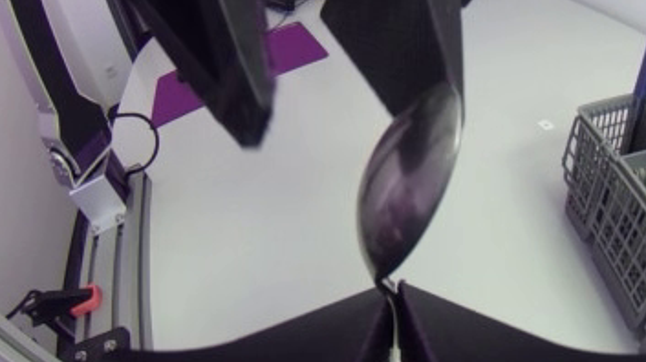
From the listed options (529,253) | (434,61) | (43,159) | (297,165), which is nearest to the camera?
(434,61)

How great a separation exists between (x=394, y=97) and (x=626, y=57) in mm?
652

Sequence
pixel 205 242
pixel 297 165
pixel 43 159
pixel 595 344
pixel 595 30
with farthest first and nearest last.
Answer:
pixel 43 159 > pixel 595 30 > pixel 297 165 > pixel 205 242 > pixel 595 344

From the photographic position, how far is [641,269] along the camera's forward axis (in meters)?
0.228

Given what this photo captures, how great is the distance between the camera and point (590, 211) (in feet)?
0.949

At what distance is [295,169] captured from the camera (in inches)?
20.13

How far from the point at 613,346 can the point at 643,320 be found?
0.108 feet

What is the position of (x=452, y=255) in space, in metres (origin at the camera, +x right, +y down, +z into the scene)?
(0.116, 0.068, 0.360)

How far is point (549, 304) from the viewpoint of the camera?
0.294 m

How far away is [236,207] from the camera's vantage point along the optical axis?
0.487 metres

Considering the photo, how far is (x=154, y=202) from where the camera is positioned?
545mm

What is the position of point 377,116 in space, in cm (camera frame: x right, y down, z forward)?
(7.2, -8.7, 54.9)

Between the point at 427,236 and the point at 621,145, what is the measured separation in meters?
0.204

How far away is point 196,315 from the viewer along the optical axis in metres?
0.387

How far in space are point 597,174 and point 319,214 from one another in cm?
27.8

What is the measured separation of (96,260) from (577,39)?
794 mm

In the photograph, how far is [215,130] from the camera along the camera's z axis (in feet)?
2.087

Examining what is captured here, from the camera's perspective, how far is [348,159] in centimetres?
49.7

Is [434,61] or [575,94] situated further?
[575,94]

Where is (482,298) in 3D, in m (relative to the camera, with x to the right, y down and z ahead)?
(0.130, 0.100, 0.319)

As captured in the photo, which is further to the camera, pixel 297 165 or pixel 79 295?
pixel 297 165

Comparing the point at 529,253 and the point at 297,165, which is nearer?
the point at 529,253

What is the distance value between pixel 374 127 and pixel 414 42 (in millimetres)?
448
